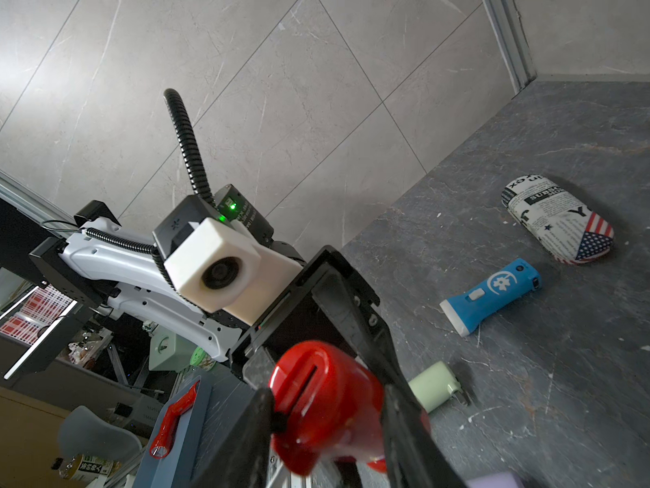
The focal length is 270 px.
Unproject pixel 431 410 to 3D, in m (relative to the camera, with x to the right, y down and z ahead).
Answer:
(0.127, 0.186, 0.322)

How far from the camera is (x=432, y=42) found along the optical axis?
0.589 m

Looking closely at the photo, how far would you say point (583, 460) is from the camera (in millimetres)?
225

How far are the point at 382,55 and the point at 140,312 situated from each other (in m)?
0.646

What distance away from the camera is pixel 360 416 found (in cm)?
9.3

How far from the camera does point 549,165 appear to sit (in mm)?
421

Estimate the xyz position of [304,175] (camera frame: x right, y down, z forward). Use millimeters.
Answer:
(-52, -159, 686)

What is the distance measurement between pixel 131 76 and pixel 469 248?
701 millimetres

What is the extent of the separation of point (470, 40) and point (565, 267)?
52.3 centimetres

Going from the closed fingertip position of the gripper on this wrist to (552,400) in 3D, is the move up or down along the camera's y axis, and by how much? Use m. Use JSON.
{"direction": "down", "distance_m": 0.091}

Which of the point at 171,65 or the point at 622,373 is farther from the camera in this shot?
the point at 171,65

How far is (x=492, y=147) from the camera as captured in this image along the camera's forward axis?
53.9cm

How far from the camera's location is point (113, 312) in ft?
1.534

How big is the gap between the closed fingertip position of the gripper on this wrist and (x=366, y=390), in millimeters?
12

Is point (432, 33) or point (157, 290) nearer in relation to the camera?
point (157, 290)

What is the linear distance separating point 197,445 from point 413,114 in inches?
34.13

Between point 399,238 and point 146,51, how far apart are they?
0.604m

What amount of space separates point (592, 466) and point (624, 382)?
0.073m

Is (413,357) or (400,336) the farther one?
(400,336)

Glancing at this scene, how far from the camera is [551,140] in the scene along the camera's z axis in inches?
17.62

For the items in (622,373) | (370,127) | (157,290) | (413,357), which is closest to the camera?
(622,373)

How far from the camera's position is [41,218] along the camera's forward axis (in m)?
0.638

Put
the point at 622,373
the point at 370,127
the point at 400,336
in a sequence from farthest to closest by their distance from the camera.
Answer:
the point at 370,127 → the point at 400,336 → the point at 622,373

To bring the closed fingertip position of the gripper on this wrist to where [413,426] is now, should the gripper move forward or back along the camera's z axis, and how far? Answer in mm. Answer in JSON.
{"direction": "back", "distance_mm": 23}

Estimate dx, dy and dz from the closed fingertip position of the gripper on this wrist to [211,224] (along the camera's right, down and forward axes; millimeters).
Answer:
(-55, -59, 32)

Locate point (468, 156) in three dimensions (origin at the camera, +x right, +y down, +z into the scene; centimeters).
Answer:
(30.7, -17.4, 57.7)

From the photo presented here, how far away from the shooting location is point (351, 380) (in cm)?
9.3
